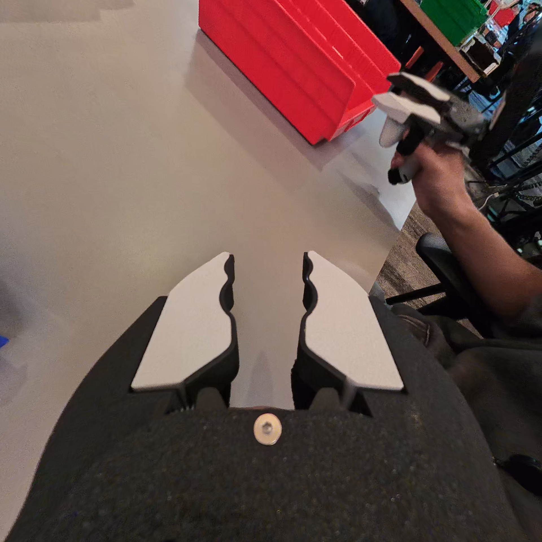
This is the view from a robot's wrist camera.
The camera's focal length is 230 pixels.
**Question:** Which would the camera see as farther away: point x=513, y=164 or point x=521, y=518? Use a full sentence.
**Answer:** In terms of distance to the camera, between point x=513, y=164 and point x=521, y=518 the larger belongs to point x=513, y=164.

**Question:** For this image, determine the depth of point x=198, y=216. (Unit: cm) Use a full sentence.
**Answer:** In this image, the depth of point x=198, y=216 is roughly 24.6 centimeters.

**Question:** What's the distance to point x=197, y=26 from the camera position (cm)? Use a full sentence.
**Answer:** The estimated depth of point x=197, y=26 from the camera is 36.7 centimeters.

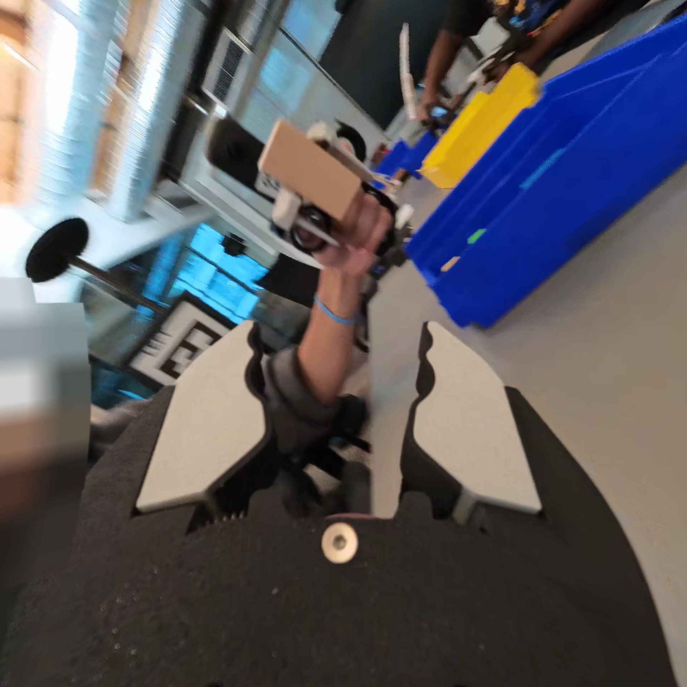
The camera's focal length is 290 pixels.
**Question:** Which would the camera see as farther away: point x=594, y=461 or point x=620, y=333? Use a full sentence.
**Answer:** In terms of distance to the camera, between point x=594, y=461 and point x=620, y=333 the larger belongs to point x=620, y=333.

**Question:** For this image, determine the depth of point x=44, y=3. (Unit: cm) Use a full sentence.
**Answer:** In this image, the depth of point x=44, y=3 is roughly 178.8 centimeters.

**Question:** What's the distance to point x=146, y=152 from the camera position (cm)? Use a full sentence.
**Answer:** The estimated depth of point x=146, y=152 from the camera is 296.6 centimeters.

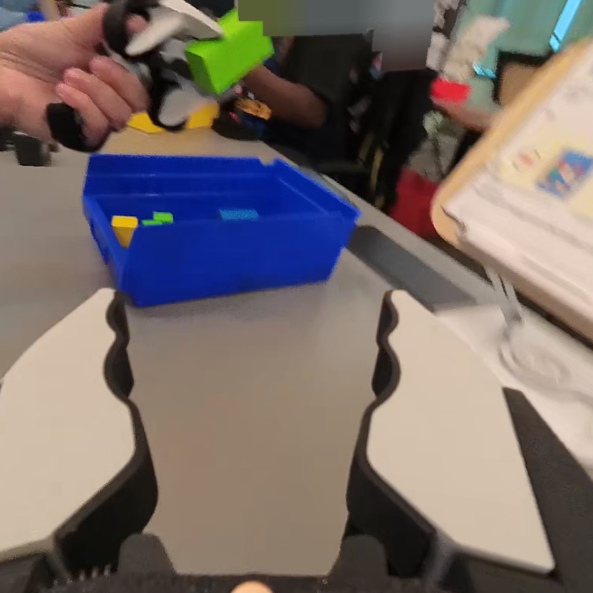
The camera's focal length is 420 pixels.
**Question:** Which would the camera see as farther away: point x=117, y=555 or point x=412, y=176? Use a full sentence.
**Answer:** In terms of distance to the camera, between point x=117, y=555 and point x=412, y=176 the larger belongs to point x=412, y=176.

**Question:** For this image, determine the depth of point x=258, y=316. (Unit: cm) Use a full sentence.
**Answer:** In this image, the depth of point x=258, y=316 is roughly 47.9 centimeters.

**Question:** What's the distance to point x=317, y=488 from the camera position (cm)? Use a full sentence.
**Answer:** The estimated depth of point x=317, y=488 from the camera is 30.8 centimeters.

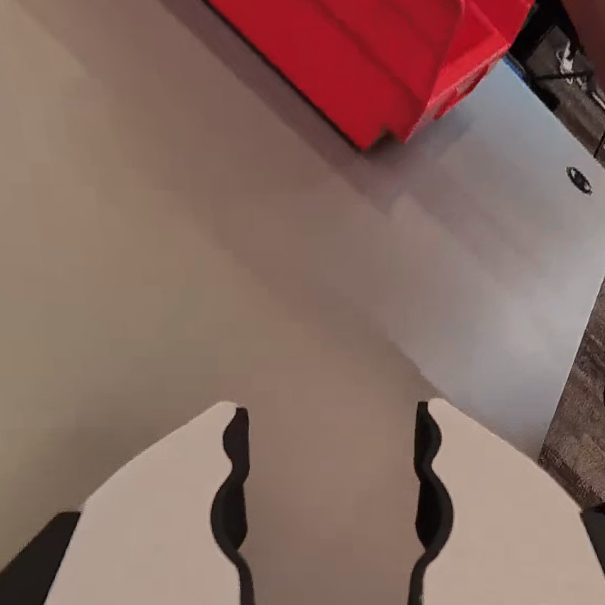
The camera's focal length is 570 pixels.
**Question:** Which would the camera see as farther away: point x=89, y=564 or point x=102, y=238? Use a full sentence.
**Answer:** In terms of distance to the camera, between point x=89, y=564 and point x=102, y=238 the larger belongs to point x=102, y=238.

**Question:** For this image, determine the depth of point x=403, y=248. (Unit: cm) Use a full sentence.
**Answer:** In this image, the depth of point x=403, y=248 is roughly 37.4 centimeters.

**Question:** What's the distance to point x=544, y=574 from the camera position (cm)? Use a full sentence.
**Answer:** The estimated depth of point x=544, y=574 from the camera is 7.2 centimeters.

